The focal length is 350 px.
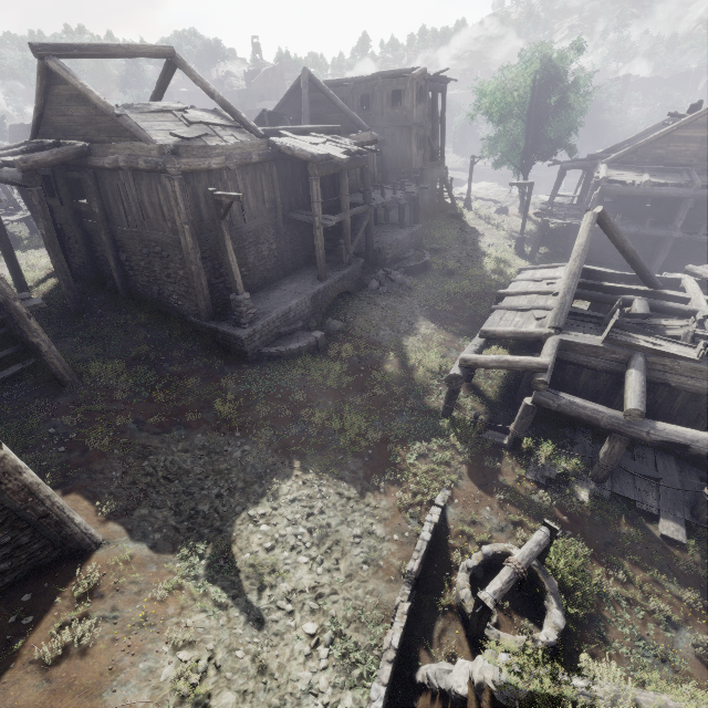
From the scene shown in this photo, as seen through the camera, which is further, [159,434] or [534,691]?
[159,434]

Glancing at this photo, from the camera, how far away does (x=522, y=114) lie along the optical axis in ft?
101

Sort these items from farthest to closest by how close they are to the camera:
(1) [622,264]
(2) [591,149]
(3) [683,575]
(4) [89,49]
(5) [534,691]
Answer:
(2) [591,149] > (1) [622,264] > (4) [89,49] > (3) [683,575] > (5) [534,691]

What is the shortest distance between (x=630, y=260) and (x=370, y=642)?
52.1ft

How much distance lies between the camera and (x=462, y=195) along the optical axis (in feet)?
137

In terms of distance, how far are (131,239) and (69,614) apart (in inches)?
511

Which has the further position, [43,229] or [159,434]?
[43,229]

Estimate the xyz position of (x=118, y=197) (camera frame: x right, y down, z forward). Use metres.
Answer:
(-8.91, -5.93, 13.41)

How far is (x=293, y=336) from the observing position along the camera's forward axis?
14641 millimetres

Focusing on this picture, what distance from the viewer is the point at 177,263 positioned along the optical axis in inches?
529

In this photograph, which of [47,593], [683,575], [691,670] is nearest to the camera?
[47,593]

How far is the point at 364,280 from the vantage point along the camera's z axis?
64.5 feet

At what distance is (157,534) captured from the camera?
782 centimetres

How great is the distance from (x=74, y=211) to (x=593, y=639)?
865 inches

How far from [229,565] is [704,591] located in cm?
1047

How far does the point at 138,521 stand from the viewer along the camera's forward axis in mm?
7840

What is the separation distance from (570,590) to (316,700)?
18.8 ft

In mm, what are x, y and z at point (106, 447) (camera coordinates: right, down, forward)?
(-6106, 2308, 8742)

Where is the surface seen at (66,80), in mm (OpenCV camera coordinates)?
(-9491, -9052, 11703)

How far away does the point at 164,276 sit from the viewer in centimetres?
1421

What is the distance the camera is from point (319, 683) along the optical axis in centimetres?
623

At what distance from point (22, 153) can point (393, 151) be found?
20.9m
